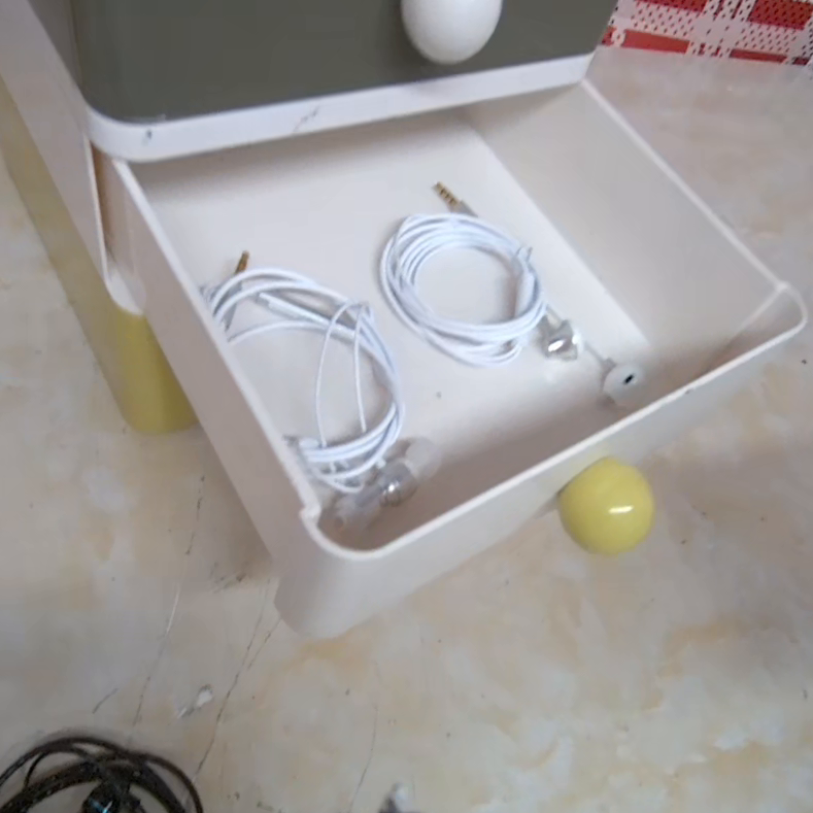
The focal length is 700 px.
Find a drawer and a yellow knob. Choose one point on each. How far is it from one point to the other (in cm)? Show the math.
Drawer: pixel (667, 296), depth ≈ 28.5 cm
Yellow knob: pixel (605, 502), depth ≈ 21.0 cm
Offset in the image plane ≈ 9.1 cm
Depth offset = 28.5 - 21.0 = 7.5 cm
Straight-line distance = sqrt(offset in the image plane^2 + depth offset^2) = sqrt(9.1^2 + 7.5^2) = 11.8 cm
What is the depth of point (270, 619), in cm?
28.4
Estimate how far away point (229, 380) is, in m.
0.18
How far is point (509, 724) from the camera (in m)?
0.28
